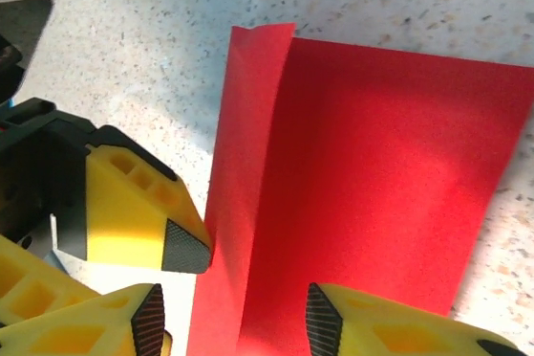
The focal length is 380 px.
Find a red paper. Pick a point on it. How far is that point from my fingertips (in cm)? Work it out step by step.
Where the fingertips would meet: at (235, 302), depth ≈ 9.3 cm
Red paper: at (360, 159), depth ≈ 14.0 cm
Ahead = object depth − fingertip depth = 14.0 − 9.3 = 4.7 cm
Right of the fingertips ≈ 4.8 cm
Down from the fingertips ≈ -3.6 cm
Distance = √(ahead² + right² + down²) = √(4.7² + 4.8² + (-3.6)²) = 7.6 cm
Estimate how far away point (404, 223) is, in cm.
13.2
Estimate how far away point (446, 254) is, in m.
0.125
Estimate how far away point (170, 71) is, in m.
0.239
